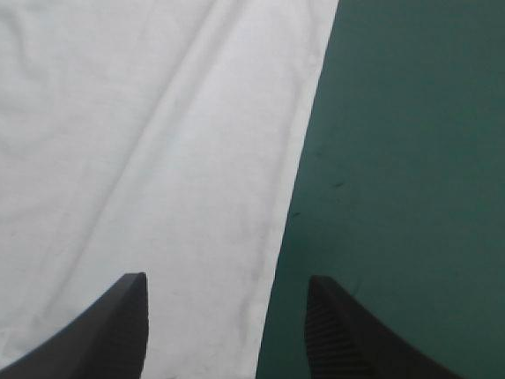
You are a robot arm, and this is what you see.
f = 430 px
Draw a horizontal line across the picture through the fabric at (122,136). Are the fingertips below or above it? below
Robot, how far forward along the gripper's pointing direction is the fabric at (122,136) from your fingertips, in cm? 17.0
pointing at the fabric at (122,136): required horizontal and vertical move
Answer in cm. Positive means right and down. [-6.6, -0.8]
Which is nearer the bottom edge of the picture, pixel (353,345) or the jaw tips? pixel (353,345)
